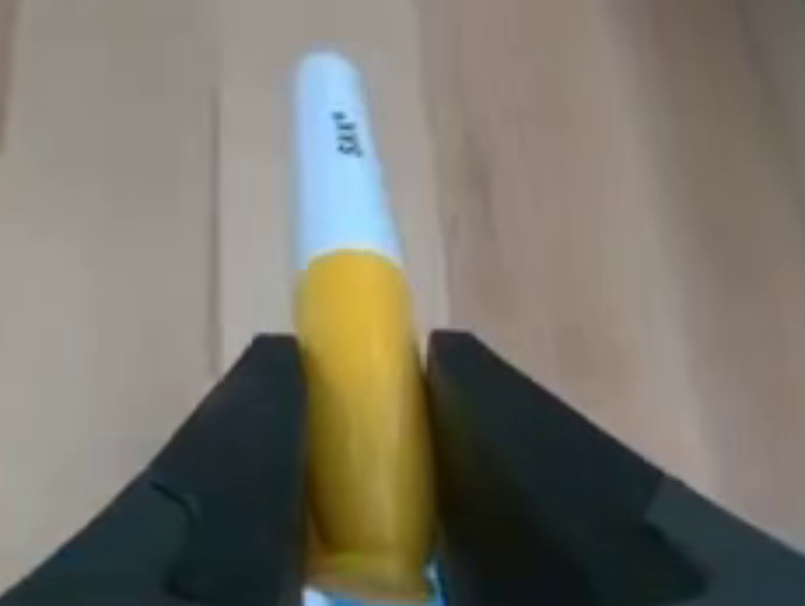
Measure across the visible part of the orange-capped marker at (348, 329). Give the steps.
True size ≈ 1.1 cm
Endpoints: (295, 332), (414, 327)
Apparent size = √((414 - 295)² + (332 - 327)²) = 119 px
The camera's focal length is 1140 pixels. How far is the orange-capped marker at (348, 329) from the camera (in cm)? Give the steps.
Distance from the camera = focal length × true size / apparent size = 1140 × 1.1 / 119 = 10.5 cm
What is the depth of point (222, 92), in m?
0.237
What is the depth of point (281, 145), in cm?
23.2
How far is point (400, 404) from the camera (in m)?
0.096
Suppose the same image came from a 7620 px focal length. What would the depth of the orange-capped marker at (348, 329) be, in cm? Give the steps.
Distance from the camera = focal length × true size / apparent size = 7620 × 1.1 / 119 = 70.4 cm
